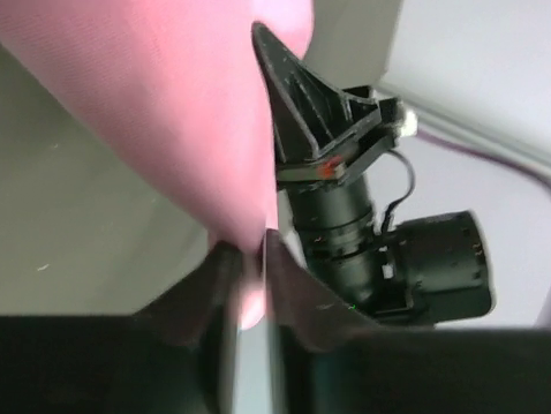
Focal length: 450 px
What's the range from the camera to pixel x=422, y=40? Roughly is fine.

Seen from the camera, pixel x=422, y=40 lies at a depth of 69 centimeters.

how far away is pixel x=4, y=173 from the camera in this shot
Roughly is fine.

From the look of it, pixel x=4, y=173 is 16 centimeters from the camera.

How far from the camera would you say pixel x=69, y=145 is? Roughly is fine.

Pixel x=69, y=145 lies at roughly 19 centimeters from the camera.

I want to know how far pixel x=151, y=351 is from the camera. Roughly is fine.

Pixel x=151, y=351 sits 4 centimeters from the camera.

Can you tell me which is farther away, pixel x=216, y=247 or pixel x=54, y=331?

Comparing pixel x=216, y=247 with pixel x=54, y=331, the object at greater depth is pixel x=216, y=247.

From the camera, how far is pixel x=50, y=301? Roughly is fine.

Along the camera's viewing axis, pixel x=50, y=301 is 23 centimeters out.

Tell me how far it is between pixel x=69, y=145 and pixel x=50, y=301. Roughly is fine.

The actual distance between pixel x=69, y=145 and pixel x=50, y=301 is close to 9 centimeters.

